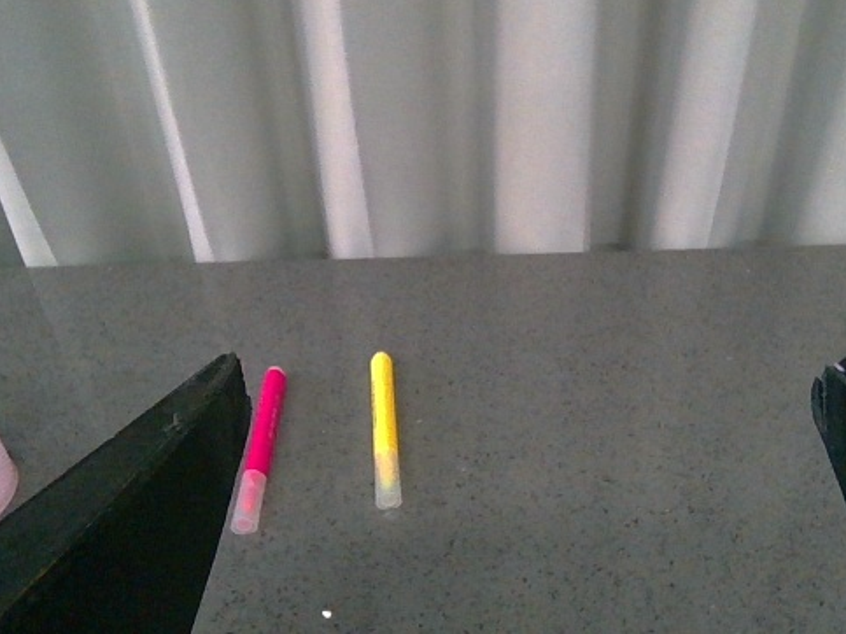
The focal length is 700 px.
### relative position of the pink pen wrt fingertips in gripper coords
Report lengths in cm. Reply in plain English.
To touch the pink pen, the robot must shift its gripper 13.4 centimetres left, 28.5 centimetres down and 20.0 centimetres forward.

